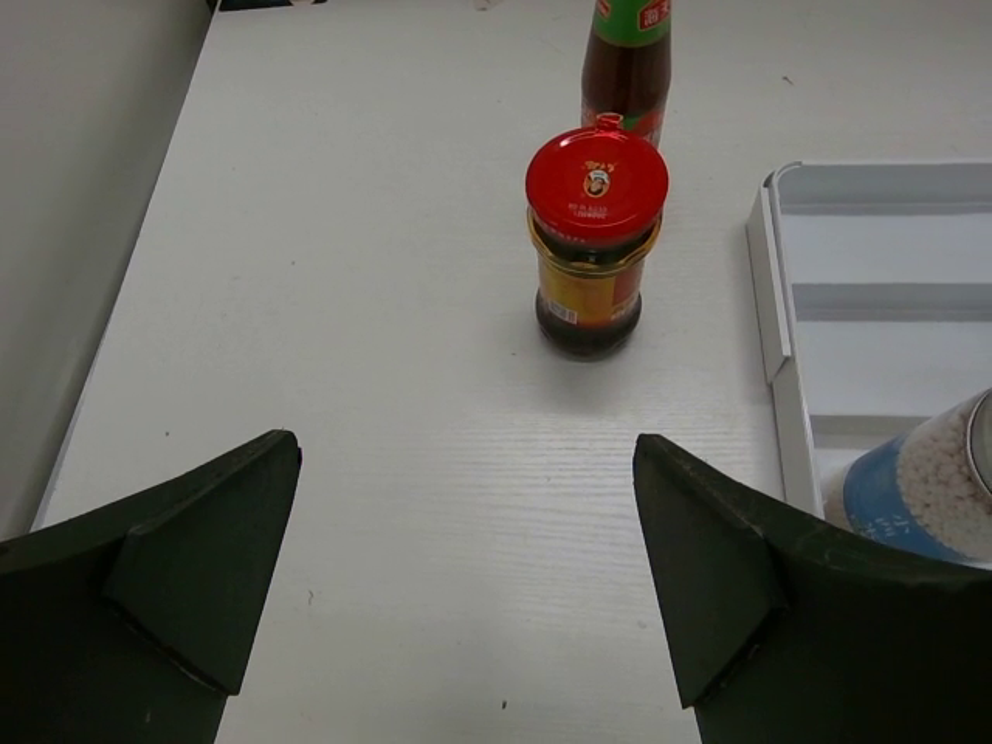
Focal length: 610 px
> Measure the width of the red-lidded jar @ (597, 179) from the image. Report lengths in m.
0.059 m
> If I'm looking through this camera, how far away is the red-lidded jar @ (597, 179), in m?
0.278 m
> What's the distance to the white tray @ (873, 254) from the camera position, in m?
0.386 m
